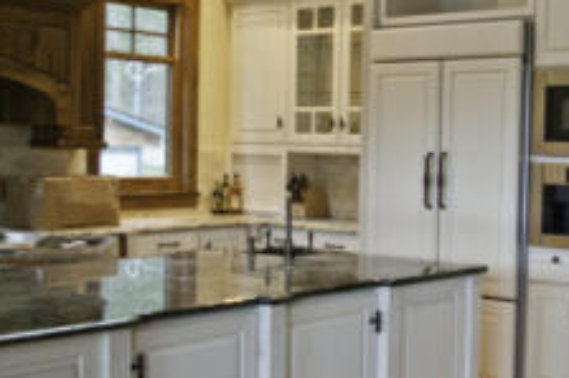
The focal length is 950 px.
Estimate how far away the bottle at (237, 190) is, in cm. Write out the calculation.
Edges: (235, 172), (237, 213)
Real size: about 31.7 cm
Apparent size = sqrt((237 - 235)^2 + (213 - 172)^2) = 41 px
Depth = focal length * real size / apparent size = 950 * 31.7 / 41 = 734.5 cm
